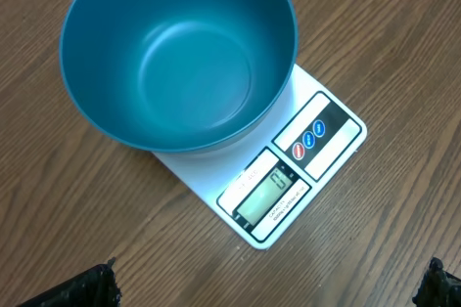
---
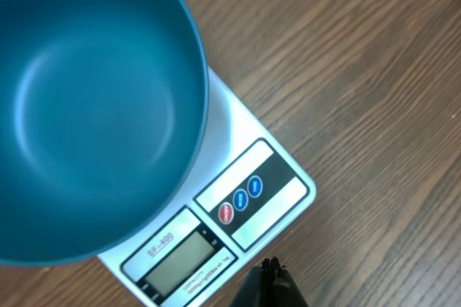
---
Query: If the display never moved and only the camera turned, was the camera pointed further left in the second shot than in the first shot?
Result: No
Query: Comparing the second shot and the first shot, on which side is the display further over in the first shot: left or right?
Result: Right
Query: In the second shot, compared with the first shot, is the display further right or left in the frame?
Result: Left
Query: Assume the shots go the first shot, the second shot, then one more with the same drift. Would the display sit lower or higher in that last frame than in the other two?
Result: Lower
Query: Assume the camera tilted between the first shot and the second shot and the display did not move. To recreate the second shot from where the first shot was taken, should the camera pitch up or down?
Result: Up
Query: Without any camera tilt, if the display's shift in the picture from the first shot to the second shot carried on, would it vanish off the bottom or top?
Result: Bottom
